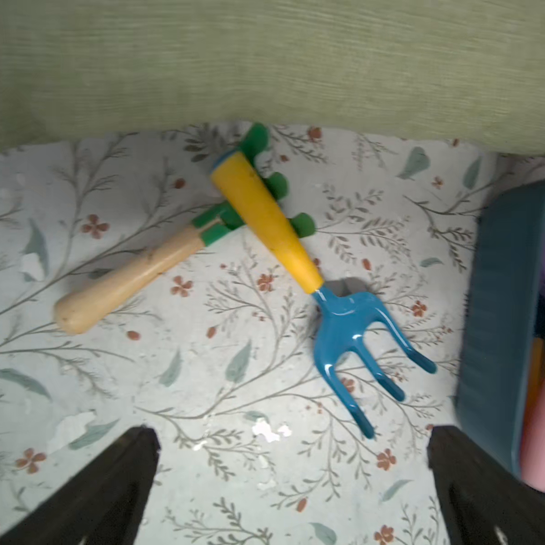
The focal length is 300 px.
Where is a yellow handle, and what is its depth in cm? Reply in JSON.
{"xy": [235, 178], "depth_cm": 19.3}
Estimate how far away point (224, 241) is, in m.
0.214
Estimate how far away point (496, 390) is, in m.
0.232
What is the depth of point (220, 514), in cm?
22.1
